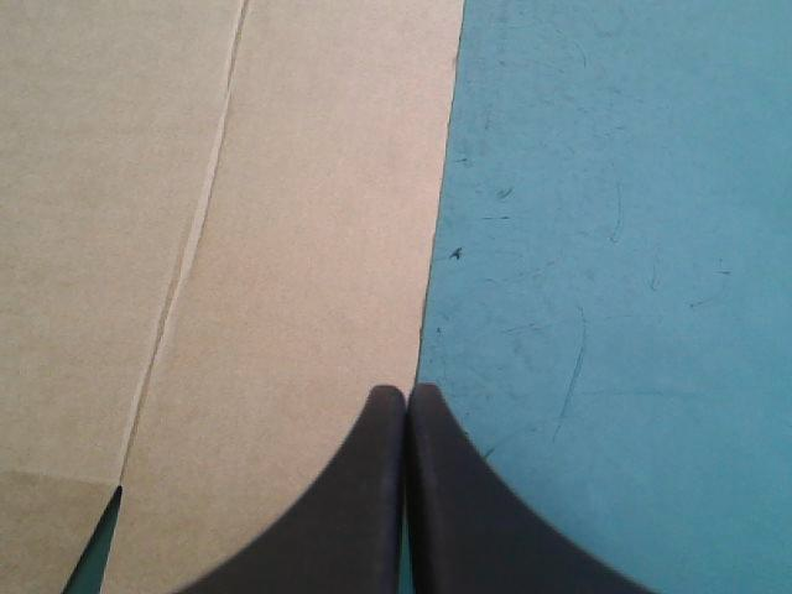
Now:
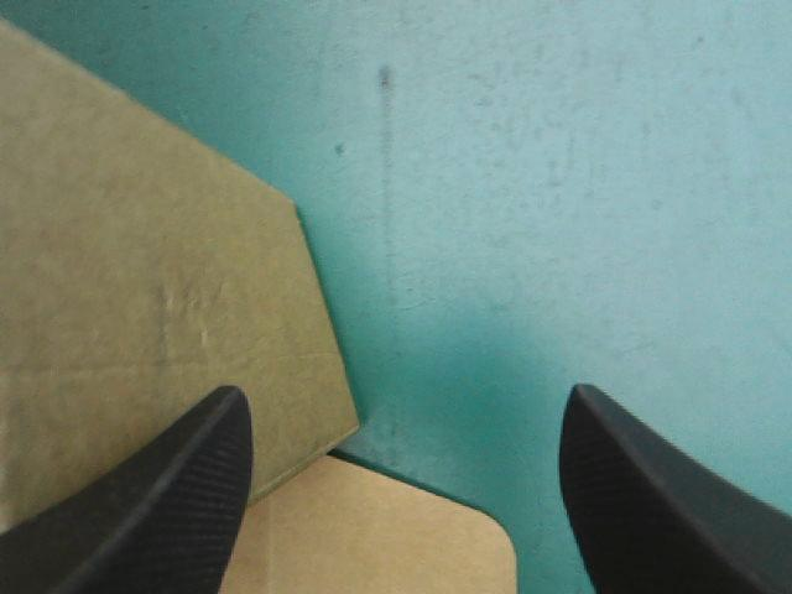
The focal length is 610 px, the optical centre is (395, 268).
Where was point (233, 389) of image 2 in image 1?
on the gripper
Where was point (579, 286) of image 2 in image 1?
[686, 23]
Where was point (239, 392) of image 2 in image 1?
on the gripper
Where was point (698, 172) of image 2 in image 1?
out of view
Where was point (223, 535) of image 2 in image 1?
on the gripper
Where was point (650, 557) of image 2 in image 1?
on the gripper
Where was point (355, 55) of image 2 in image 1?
out of view
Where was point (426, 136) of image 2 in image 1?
out of view
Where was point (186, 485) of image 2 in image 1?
on the gripper
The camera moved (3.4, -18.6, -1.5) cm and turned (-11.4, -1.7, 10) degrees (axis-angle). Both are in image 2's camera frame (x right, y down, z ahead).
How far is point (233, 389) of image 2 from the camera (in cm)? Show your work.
Same point in image 1: it moves with the camera, so can't triangulate
Depth ≈ 11.6 cm
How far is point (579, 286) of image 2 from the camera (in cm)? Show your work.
Same point in image 1: (686, 23)
Lens distortion: small
Without the rotation = (686, 23) rotated by (11.4, 1.7, -10) degrees = (680, -195)
Shift in y = -195 - 286 = -481 px
Pixels from centre = -195 - 268 = -463 px
Depth = (focal length × move down - pixels from centre × move ahead) / shift = (610 × (-18.6) - (-463) × (-1.5)) / (-481) = (-11346 - 694.5) / (-481) = -12040.5 / (-481) = 25.0 cm
